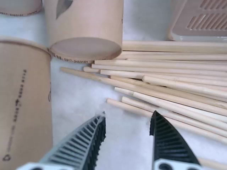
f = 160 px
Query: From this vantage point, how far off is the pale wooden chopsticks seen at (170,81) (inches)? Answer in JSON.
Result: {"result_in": 5.9}
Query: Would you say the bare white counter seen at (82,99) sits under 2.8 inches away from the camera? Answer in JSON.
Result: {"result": false}
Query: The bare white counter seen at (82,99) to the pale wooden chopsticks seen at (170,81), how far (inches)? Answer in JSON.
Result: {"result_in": 3.4}
